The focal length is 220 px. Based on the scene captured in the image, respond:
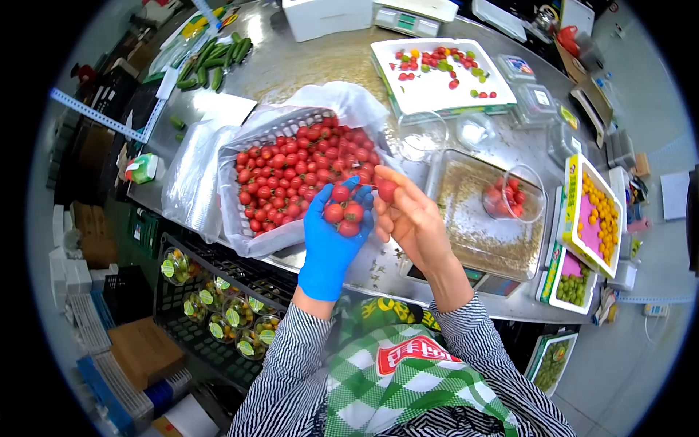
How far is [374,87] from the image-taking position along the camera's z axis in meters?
0.580

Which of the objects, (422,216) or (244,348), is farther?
(244,348)

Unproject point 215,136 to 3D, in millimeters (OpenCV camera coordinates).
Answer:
(-395, -223, 461)

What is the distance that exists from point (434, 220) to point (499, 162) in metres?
0.506

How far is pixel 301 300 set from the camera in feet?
0.948

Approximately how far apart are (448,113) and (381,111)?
0.240 metres

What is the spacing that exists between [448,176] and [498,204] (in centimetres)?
12.8

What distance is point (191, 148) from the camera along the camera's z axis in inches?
18.19

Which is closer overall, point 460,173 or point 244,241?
point 244,241

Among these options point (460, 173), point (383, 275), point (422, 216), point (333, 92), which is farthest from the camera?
point (383, 275)

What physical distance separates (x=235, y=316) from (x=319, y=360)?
426 millimetres

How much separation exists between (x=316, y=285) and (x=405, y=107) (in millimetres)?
462

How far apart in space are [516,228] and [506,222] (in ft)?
0.123

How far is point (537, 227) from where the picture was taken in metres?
0.445

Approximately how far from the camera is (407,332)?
1.088 ft

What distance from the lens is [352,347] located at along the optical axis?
264 mm

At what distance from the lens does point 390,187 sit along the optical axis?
26.0 cm

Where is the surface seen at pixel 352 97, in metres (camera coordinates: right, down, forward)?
(-0.025, -0.247, 0.396)

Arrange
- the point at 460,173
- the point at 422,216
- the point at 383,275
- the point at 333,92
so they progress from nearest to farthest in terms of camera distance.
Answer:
the point at 422,216 < the point at 333,92 < the point at 460,173 < the point at 383,275

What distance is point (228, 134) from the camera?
1.554 feet

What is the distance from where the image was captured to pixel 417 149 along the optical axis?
1.855 ft

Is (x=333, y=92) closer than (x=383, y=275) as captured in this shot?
Yes

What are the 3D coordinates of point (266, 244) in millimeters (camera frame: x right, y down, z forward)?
(-189, 45, 399)
